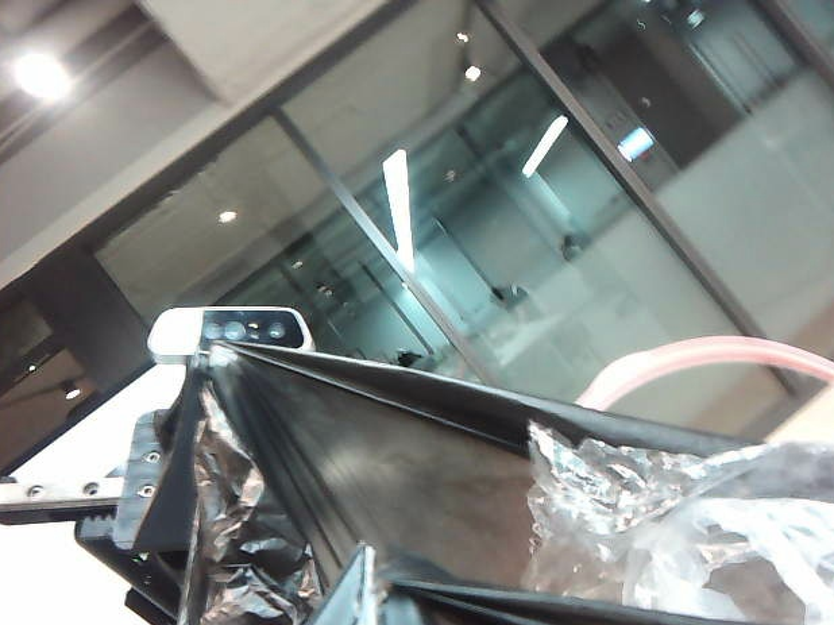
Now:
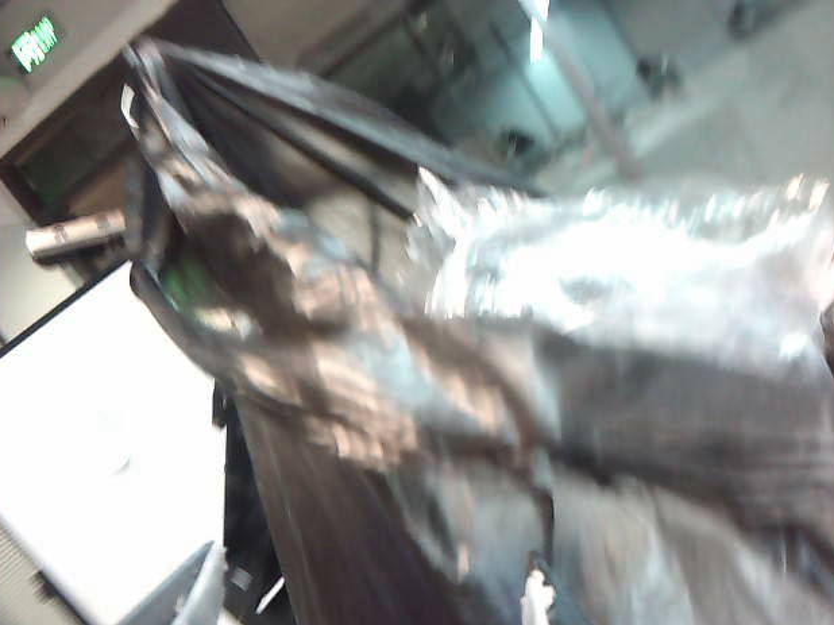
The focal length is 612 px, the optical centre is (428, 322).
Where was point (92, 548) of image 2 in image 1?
out of view
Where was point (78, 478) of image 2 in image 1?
out of view
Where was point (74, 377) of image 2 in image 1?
out of view
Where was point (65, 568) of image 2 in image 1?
out of view
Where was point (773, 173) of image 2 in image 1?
hidden
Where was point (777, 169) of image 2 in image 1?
hidden
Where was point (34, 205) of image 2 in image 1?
out of view
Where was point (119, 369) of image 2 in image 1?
out of view
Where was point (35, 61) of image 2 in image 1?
out of view
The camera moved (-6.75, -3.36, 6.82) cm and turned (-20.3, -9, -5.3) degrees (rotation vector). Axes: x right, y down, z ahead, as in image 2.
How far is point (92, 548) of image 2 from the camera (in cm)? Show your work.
Match in image 1: out of view, so can't triangulate
Depth ~ 117.9 cm
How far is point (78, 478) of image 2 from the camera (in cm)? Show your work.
Match in image 1: out of view, so can't triangulate
Depth ~ 116.9 cm
